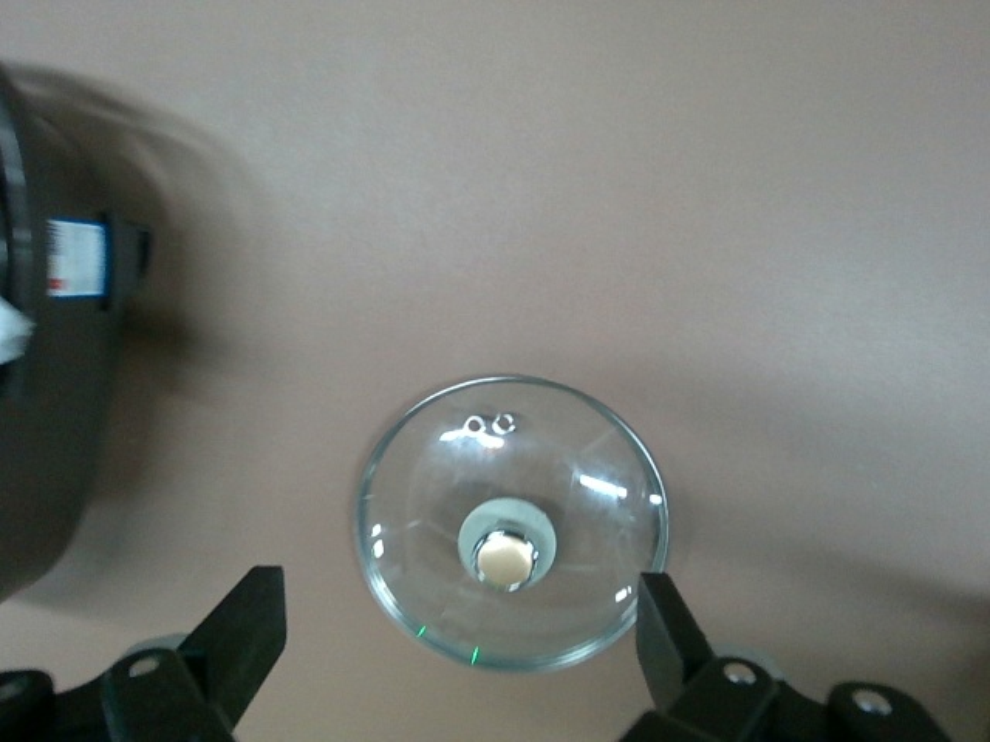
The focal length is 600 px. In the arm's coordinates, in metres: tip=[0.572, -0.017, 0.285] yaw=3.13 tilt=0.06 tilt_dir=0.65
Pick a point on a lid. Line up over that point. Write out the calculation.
Lid: at (511, 518)
Going straight down, the gripper lands at: (505, 412)
Gap right in the picture ~ 0.004 m
Gap up in the picture ~ -0.071 m
Picture right, in the arm's axes = (cos(yaw), sin(yaw)) = (cos(3.13), sin(3.13)) = (-1.000, 0.012)
Picture up, in the arm's axes = (-sin(yaw), cos(yaw)) = (-0.012, -1.000)
Move = gap right * picture right + gap up * picture up = 0.004 * (-1.000, 0.012) + (-0.071) * (-0.012, -1.000) = (-0.003, 0.071) m
New position = tip + move = (0.572, -0.017) + (-0.003, 0.071) = (0.569, 0.054) m
Length of the move = sqrt((-0.003)**2 + 0.071**2) = 0.071 m
Lined up before moving (within 0.02 m)? 0.071 >= 0.02, so no
